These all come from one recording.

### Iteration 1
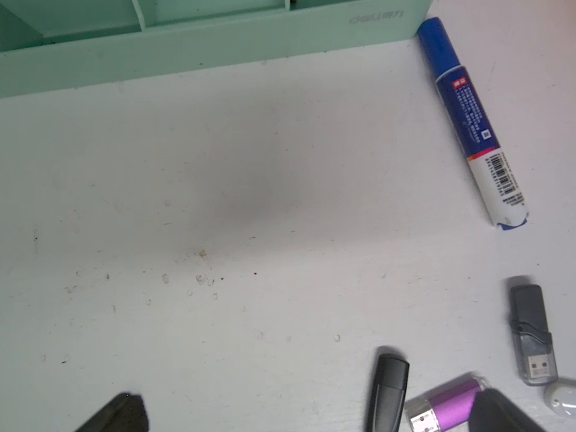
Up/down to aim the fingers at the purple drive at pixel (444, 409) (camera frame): down
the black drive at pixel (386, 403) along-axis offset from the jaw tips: 7.0 centimetres
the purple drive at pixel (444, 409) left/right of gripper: right

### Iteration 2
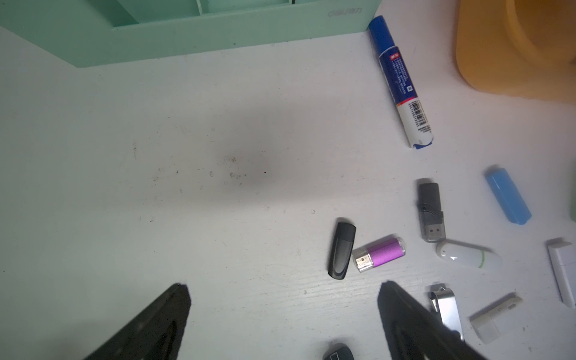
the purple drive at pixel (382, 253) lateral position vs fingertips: right 9.5 centimetres
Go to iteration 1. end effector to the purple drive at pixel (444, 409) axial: 7.0 centimetres
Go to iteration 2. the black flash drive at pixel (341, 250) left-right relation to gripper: right
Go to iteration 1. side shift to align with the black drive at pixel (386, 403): right 4.4 centimetres
